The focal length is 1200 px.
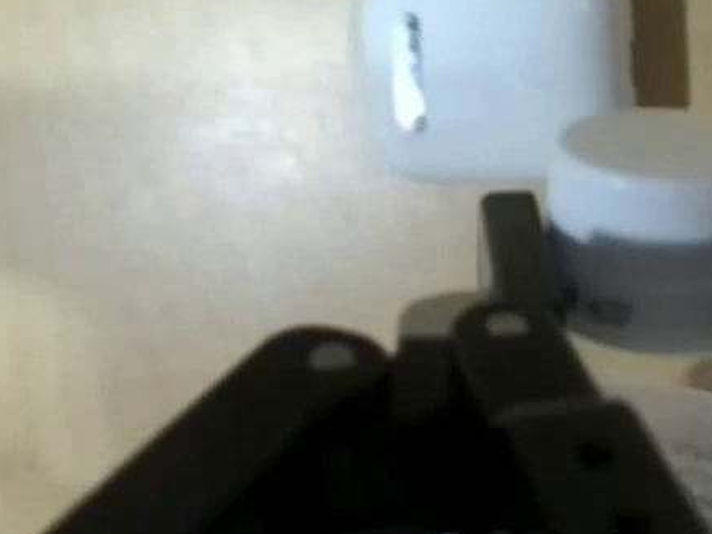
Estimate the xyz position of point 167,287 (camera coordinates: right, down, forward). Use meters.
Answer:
(-0.043, 0.004, 0.283)

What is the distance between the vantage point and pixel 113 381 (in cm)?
29.6

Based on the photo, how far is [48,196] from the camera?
29.2cm

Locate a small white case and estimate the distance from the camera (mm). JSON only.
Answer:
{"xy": [494, 65], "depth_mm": 214}

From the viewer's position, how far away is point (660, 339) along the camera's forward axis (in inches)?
6.05

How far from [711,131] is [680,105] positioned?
55mm

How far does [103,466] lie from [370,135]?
0.122m

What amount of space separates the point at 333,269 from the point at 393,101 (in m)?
0.050

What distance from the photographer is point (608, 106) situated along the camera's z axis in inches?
8.25

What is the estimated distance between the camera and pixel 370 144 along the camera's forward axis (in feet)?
0.756

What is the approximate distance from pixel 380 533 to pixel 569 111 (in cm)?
10.9

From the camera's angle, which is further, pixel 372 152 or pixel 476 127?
pixel 372 152

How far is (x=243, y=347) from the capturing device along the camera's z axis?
0.909 feet

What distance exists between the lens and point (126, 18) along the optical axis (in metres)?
0.272

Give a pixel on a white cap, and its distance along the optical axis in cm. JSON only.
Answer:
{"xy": [663, 197], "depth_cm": 15.1}

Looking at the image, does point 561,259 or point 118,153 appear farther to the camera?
point 118,153

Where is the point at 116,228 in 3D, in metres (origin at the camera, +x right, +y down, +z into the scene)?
(-0.056, -0.009, 0.286)

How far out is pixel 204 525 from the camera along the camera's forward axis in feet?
0.323
